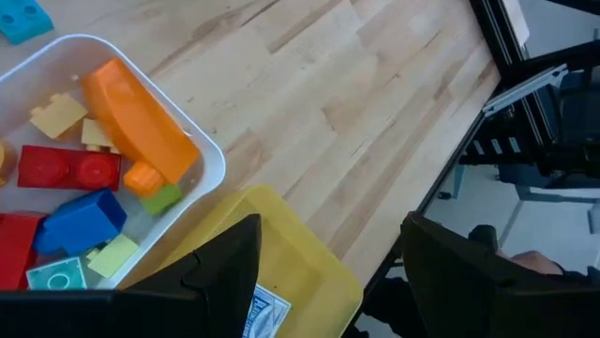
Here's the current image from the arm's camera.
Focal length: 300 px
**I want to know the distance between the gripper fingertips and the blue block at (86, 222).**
I estimate 20.2 cm.

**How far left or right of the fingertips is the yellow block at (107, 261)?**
About 16.4 cm left, I think.

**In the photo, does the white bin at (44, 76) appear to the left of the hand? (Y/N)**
Y.

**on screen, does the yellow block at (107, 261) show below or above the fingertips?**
In the picture, the yellow block at (107, 261) is below the fingertips.

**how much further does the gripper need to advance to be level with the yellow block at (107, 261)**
Approx. 10.1 cm.

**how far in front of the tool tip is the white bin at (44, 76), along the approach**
Around 11.5 cm to go.

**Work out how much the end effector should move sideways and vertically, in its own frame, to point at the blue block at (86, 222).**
Shift 16.9 cm left and 5.5 cm down.

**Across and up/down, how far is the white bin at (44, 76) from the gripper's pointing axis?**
Shift 18.5 cm left and 4.6 cm up.

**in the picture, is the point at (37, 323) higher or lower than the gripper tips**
In the picture, the point at (37, 323) appears lower than the gripper tips.

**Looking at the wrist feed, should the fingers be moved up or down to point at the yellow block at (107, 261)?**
Down.

